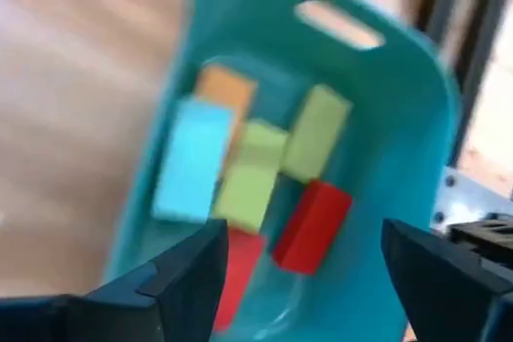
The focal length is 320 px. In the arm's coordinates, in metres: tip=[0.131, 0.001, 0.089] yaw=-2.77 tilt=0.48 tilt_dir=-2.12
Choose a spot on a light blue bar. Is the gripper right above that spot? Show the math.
Light blue bar: pixel (191, 162)
Going straight down, the gripper lands at: (244, 200)
Offset right in the image ≈ -0.031 m
Offset up in the image ≈ 0.022 m
Image right, in the arm's axes = (cos(yaw), sin(yaw)) = (cos(-2.77), sin(-2.77)) = (-0.932, -0.363)
Image up, in the arm's axes = (-sin(yaw), cos(yaw)) = (0.363, -0.932)
Move = offset right * image right + offset up * image up = -0.031 * (-0.932, -0.363) + 0.022 * (0.363, -0.932) = (0.037, -0.009) m
Goal = tip + move = (0.131, 0.001) + (0.037, -0.009) = (0.168, -0.008) m
Distance to move = sqrt(0.037^2 + (-0.009)^2) = 0.038 m
Lined up (within 0.02 m)? 0.038 >= 0.02, so no
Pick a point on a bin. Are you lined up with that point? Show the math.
Bin: pixel (420, 118)
Going straight down, the gripper lands at: (244, 200)
Offset right in the image ≈ 0.101 m
Offset up in the image ≈ 0.049 m
Image right, in the arm's axes = (cos(yaw), sin(yaw)) = (cos(-2.77), sin(-2.77)) = (-0.932, -0.363)
Image up, in the arm's axes = (-sin(yaw), cos(yaw)) = (0.363, -0.932)
Move = offset right * image right + offset up * image up = 0.101 * (-0.932, -0.363) + 0.049 * (0.363, -0.932) = (-0.076, -0.082) m
Goal = tip + move = (0.131, 0.001) + (-0.076, -0.082) = (0.055, -0.081) m
Distance to move = sqrt((-0.076)^2 + (-0.082)^2) = 0.112 m
Lined up (within 0.02 m)? 0.112 >= 0.02, so no
